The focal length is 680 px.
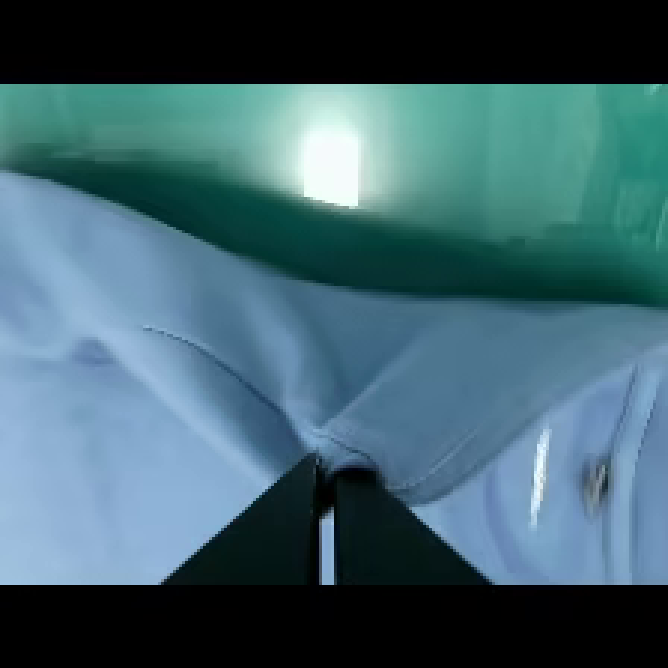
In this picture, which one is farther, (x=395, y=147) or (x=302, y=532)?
(x=395, y=147)

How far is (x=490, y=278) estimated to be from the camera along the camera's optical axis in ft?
1.009

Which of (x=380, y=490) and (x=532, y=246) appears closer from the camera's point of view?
(x=380, y=490)

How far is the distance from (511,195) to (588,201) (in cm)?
3.1

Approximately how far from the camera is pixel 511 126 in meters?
0.287

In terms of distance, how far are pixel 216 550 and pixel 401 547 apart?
3.1cm

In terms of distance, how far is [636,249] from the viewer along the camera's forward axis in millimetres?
284

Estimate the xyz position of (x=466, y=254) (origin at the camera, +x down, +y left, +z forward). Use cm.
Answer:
(-5.3, -8.0, 30.8)

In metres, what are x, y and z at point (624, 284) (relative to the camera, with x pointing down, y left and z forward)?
(-0.037, -0.141, 0.290)

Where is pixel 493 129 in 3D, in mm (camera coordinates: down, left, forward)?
(-102, -86, 289)

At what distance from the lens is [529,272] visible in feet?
0.989

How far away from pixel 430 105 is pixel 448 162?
2.5cm

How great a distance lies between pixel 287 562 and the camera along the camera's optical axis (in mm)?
112

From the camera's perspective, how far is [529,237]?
29.8cm

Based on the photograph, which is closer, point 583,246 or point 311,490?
point 311,490

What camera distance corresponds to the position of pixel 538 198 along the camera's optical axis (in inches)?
11.48

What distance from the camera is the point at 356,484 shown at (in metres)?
0.147

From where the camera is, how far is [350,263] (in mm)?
324

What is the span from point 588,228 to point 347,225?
10.4cm

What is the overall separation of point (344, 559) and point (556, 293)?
0.220 m

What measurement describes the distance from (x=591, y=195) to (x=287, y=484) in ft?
0.690
